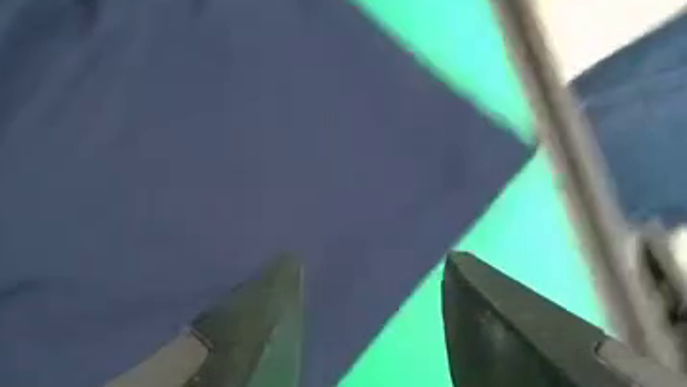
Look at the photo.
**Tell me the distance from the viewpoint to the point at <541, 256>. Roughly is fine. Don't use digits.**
Twenty-one centimetres.

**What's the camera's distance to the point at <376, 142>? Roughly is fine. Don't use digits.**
Twenty-one centimetres.

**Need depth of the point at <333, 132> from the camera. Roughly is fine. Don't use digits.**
Twenty-one centimetres.

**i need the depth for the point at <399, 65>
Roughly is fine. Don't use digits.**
Twenty-two centimetres.

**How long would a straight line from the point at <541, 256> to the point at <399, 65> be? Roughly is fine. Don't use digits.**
Eight centimetres.

